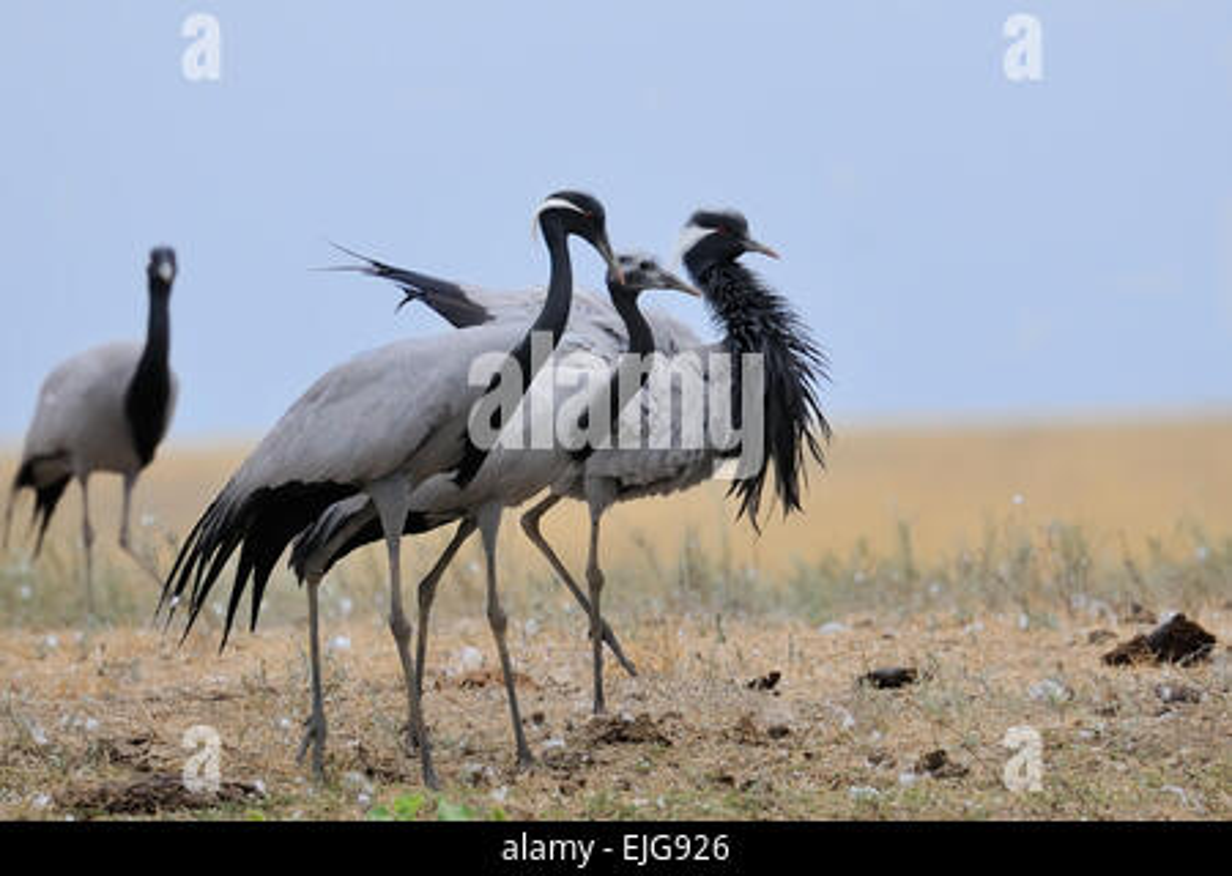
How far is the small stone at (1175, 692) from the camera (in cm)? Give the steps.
Endpoints: (1155, 693), (1201, 693)
Real span ≈ 16.9 cm
Span in pixels = 1201 - 1155 = 46 px
Focal length ≈ 4070 px
Distance from the camera = focal length * real span / span in pixels = 4070 * 16.9 / 46 = 1495.3 cm
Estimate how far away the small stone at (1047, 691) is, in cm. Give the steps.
Endpoints: (1028, 688), (1072, 693)
Real span ≈ 16.8 cm
Span in pixels = sqrt((1072 - 1028)^2 + (693 - 688)^2) = 44 px
Distance from the camera = focal length * real span / span in pixels = 4070 * 16.8 / 44 = 1554.0 cm
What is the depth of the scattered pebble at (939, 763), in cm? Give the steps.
Endpoints: (915, 769), (969, 769)
Real span ≈ 17.4 cm
Span in pixels = 969 - 915 = 54 px
Distance from the camera = focal length * real span / span in pixels = 4070 * 17.4 / 54 = 1311.4 cm
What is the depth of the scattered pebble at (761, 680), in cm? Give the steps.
Endpoints: (747, 688), (781, 672)
Real span ≈ 14.8 cm
Span in pixels = sqrt((781 - 747)^2 + (688 - 672)^2) = 38 px
Distance from the camera = focal length * real span / span in pixels = 4070 * 14.8 / 38 = 1585.2 cm
